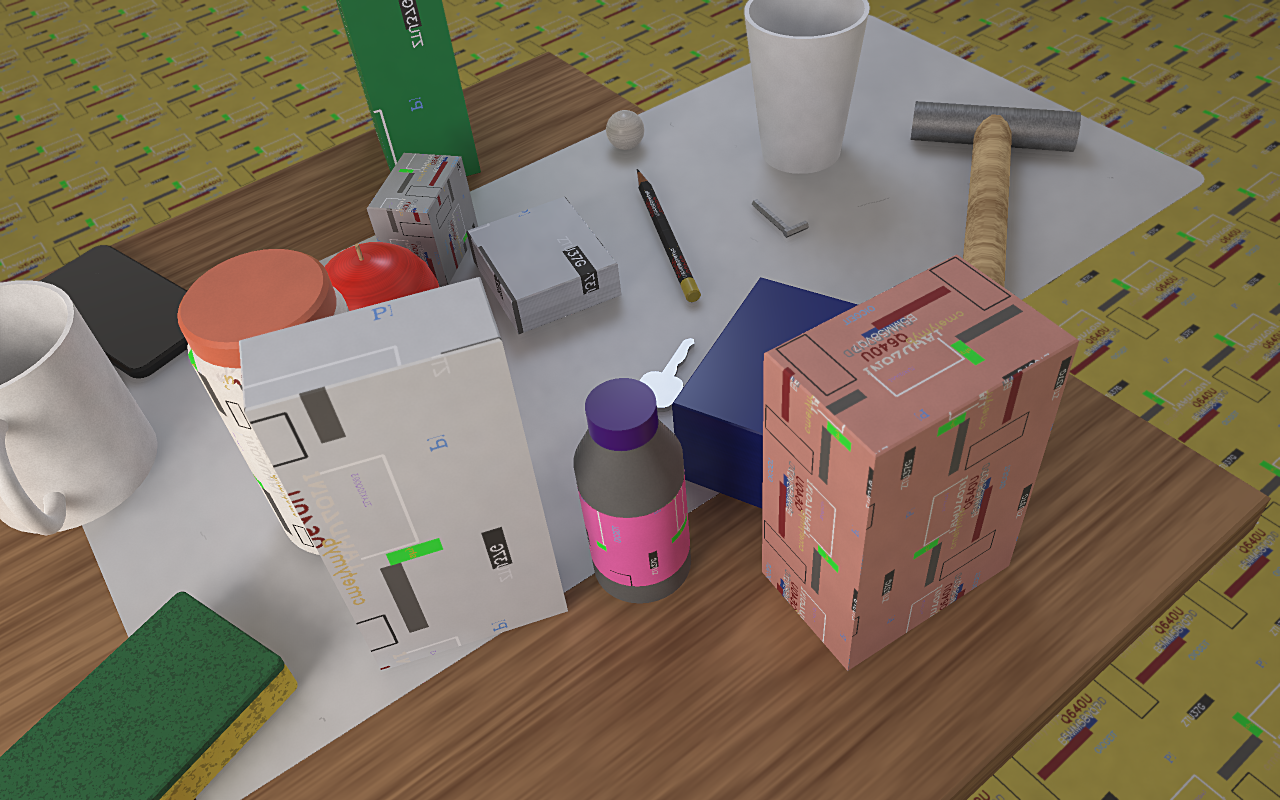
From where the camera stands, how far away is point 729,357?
0.526 metres

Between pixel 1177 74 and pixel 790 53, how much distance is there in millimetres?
2211

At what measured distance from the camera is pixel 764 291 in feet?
1.832

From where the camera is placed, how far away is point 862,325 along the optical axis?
1.319 ft

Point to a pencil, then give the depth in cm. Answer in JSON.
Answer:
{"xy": [668, 240], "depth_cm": 67.5}

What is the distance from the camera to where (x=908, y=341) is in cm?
39.4

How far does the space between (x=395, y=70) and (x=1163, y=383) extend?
154.3cm

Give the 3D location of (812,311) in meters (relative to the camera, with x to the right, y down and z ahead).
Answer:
(0.091, -0.047, 0.544)

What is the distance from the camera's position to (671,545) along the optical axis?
475mm

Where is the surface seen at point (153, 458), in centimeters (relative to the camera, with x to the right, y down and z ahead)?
(-27.6, 3.3, 58.8)

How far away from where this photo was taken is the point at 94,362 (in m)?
0.537

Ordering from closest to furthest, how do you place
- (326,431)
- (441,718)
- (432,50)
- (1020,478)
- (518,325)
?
(326,431) < (1020,478) < (441,718) < (518,325) < (432,50)

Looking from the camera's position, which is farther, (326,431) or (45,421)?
(45,421)

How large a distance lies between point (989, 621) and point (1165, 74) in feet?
7.912

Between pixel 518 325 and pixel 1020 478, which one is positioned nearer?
pixel 1020 478

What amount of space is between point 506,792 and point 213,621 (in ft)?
0.527

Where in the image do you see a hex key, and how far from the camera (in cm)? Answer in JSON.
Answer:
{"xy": [779, 222], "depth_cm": 68.5}

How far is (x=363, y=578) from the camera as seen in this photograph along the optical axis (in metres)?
0.434

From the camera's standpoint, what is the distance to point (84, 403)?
0.529m
